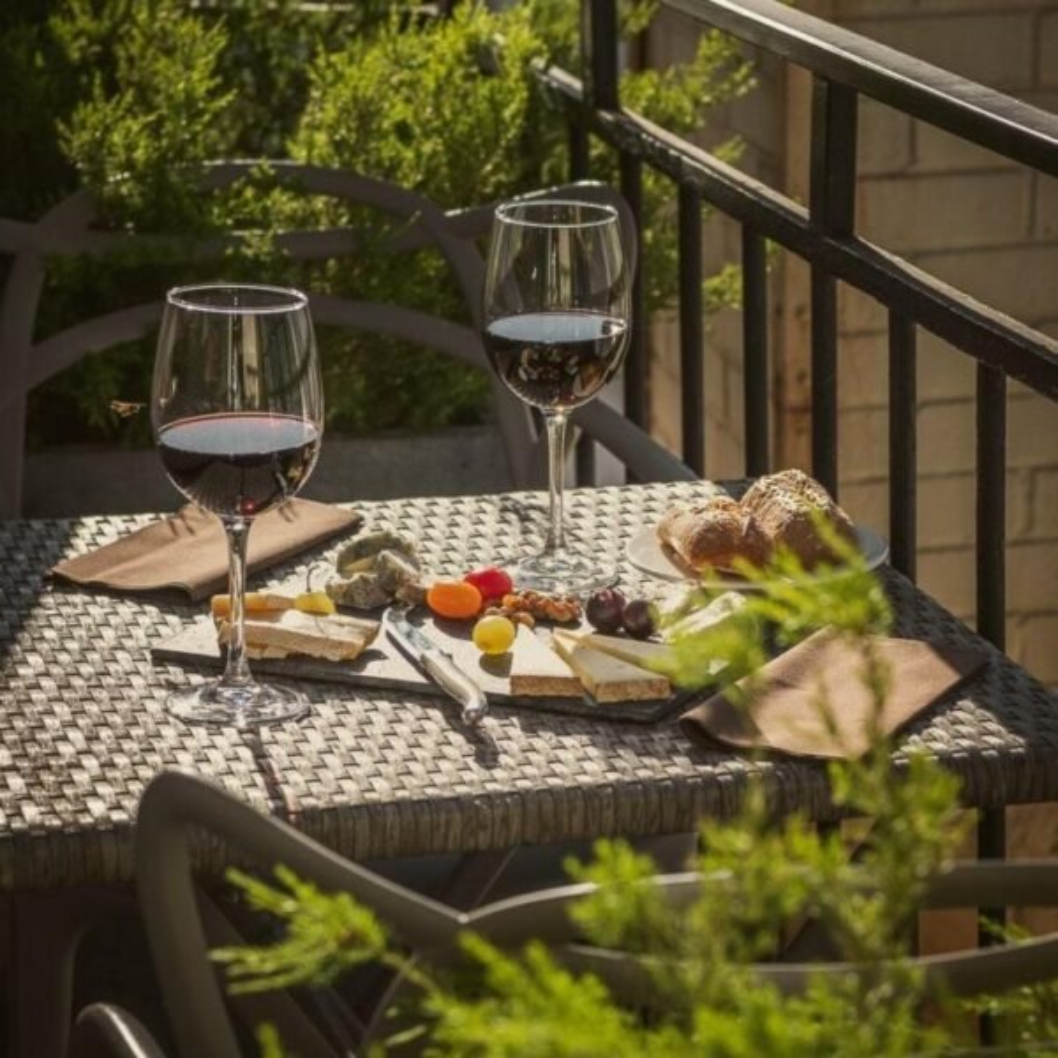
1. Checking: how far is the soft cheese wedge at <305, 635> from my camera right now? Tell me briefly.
Estimated at 1.87 m.
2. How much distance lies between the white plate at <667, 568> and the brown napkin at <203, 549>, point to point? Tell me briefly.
approx 0.26 m
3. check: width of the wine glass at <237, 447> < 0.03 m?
no
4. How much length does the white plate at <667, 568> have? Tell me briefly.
Maybe 0.14 m.
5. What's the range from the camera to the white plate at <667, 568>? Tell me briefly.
Around 2.01 m.
